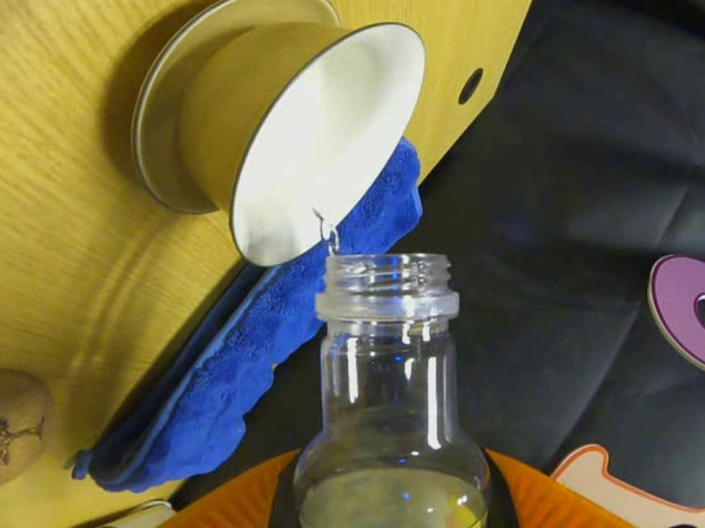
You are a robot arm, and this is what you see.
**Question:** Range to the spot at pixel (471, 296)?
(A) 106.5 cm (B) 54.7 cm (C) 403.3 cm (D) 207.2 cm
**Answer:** (B) 54.7 cm

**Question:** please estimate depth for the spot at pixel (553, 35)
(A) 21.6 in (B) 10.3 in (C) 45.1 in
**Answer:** (A) 21.6 in

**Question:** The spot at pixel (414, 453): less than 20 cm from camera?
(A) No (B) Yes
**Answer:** (B) Yes

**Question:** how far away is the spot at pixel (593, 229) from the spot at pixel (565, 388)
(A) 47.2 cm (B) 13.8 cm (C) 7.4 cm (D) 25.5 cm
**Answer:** (D) 25.5 cm

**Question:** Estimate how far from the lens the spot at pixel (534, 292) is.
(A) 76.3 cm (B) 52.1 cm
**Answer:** (B) 52.1 cm

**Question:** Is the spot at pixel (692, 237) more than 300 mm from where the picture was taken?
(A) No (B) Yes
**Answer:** (B) Yes

